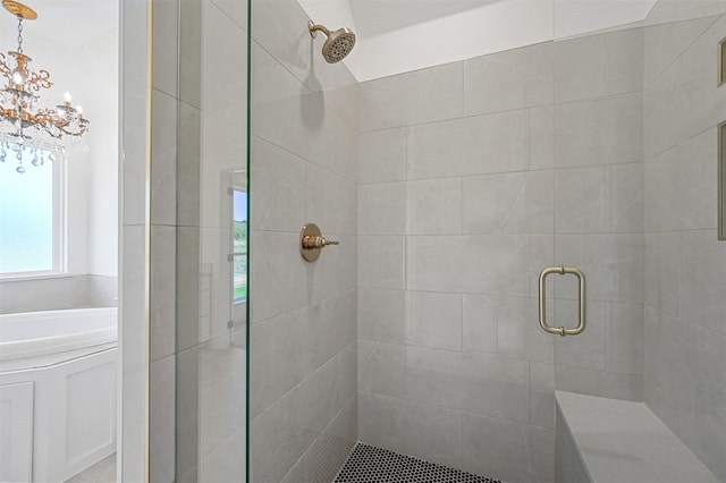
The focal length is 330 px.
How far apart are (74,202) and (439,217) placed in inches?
51.5

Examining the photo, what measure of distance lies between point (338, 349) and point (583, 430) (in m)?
0.93

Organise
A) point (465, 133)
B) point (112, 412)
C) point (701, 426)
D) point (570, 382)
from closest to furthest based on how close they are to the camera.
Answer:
point (112, 412) < point (701, 426) < point (570, 382) < point (465, 133)

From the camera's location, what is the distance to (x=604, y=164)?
1107mm

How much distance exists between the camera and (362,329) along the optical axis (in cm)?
168

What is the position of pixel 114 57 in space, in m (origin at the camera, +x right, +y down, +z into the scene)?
(-0.40, -0.29, 0.52)

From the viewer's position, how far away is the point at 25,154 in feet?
1.38

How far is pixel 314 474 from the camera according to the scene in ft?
4.15

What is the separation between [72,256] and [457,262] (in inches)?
52.3

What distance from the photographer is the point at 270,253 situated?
1000 mm

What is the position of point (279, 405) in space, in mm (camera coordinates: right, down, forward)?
(-263, 517, 1040)

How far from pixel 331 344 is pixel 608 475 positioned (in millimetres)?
972

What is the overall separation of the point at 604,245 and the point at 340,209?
1001 millimetres

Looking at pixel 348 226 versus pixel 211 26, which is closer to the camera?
pixel 211 26

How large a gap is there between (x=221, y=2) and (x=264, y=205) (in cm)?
49

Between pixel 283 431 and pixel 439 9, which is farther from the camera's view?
pixel 439 9

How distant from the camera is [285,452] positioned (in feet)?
3.51

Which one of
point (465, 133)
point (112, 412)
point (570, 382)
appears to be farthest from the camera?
point (465, 133)

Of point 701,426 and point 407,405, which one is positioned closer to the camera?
point 701,426

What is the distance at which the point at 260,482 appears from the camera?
3.09ft

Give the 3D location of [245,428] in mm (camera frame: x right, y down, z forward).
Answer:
(-171, 271, 480)

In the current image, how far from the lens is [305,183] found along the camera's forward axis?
1.19m

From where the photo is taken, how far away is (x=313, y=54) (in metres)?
1.24
